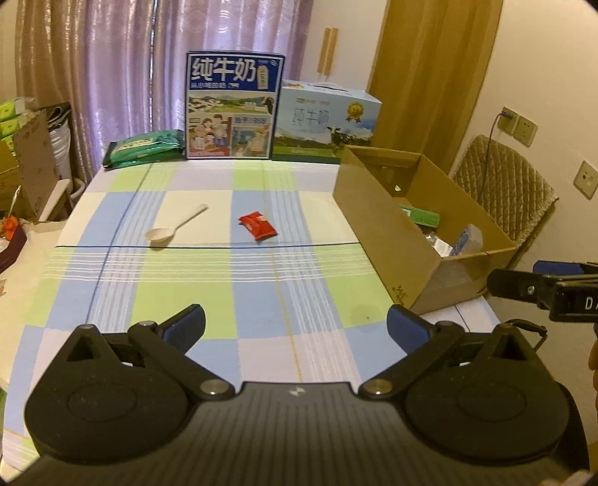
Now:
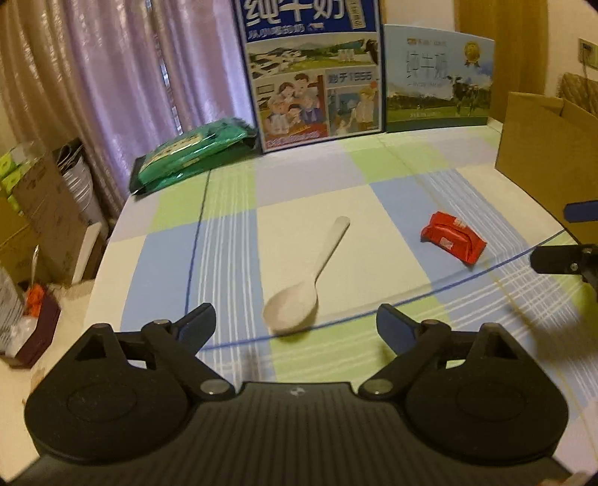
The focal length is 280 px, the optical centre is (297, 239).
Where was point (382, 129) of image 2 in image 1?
[268, 157]
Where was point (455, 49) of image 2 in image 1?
[338, 107]
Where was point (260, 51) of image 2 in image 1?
[196, 96]
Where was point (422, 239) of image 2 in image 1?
[240, 223]
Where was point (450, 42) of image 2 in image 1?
[335, 102]
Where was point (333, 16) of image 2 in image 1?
[247, 79]
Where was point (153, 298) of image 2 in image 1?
[102, 223]
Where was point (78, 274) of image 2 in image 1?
[45, 215]
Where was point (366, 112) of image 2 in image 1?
[258, 144]
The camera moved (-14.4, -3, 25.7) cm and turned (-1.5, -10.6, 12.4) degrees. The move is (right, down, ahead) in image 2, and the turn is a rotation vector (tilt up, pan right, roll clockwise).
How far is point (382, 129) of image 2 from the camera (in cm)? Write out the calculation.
Match in image 1: (268, 157)
Lens distortion: too large to triangulate
Depth by eye ≈ 45.8 cm
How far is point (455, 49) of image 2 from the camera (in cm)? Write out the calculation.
Match in image 1: (338, 107)
Lens distortion: too large to triangulate
Depth by eye ≈ 36.1 cm
